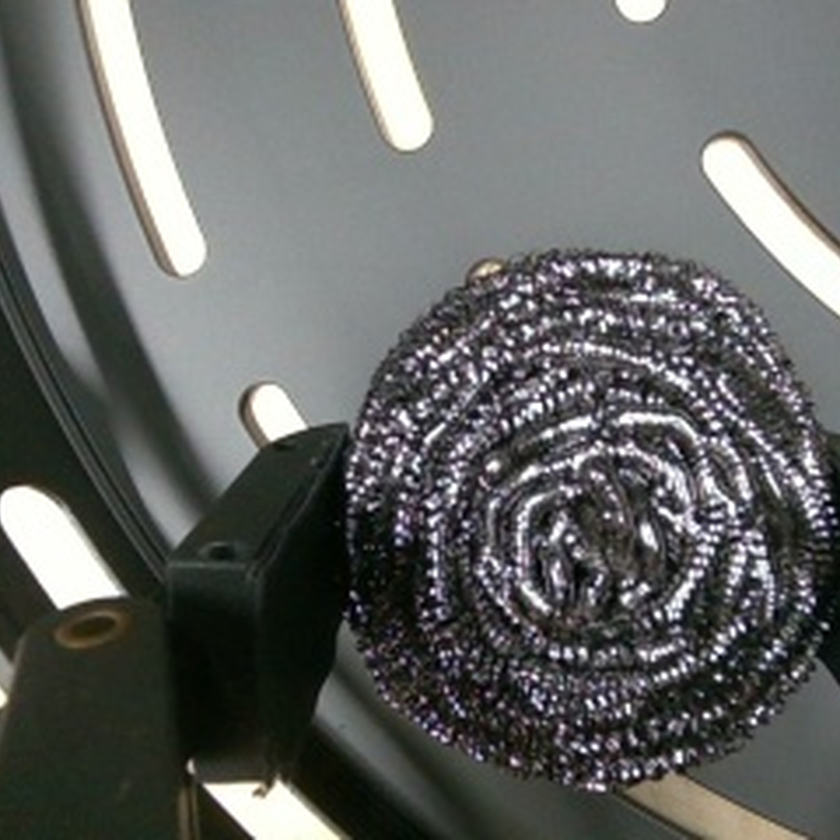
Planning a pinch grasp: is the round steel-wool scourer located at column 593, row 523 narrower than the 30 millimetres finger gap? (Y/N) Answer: N
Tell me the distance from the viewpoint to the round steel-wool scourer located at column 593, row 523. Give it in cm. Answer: 7 centimetres.
